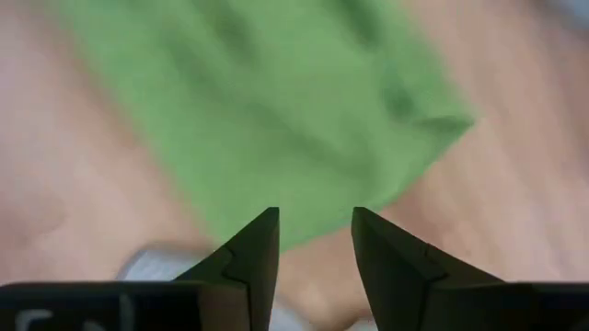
left-right and up-down from the gripper's centerline to the bright green microfiber towel located at <291, 104> (cm; positive means right and up): [-1.1, +2.6]
